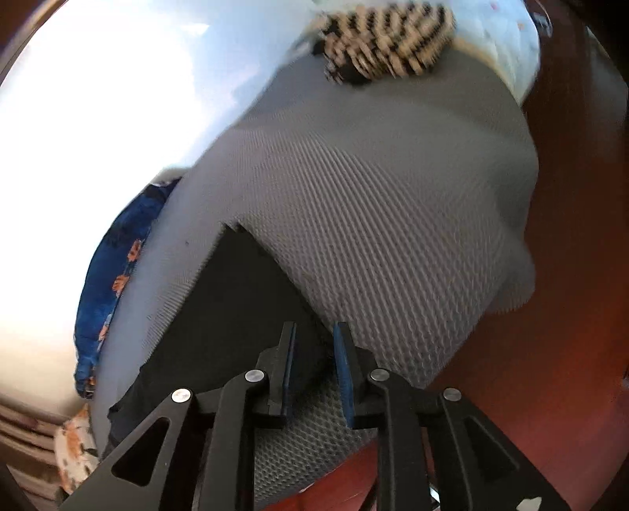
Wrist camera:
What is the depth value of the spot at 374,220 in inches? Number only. 7.7
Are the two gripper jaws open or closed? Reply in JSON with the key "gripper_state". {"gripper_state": "open"}
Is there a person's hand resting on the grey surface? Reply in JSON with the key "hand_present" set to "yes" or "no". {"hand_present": "no"}
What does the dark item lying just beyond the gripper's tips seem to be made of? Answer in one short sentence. It seems to be made of soft fabric.
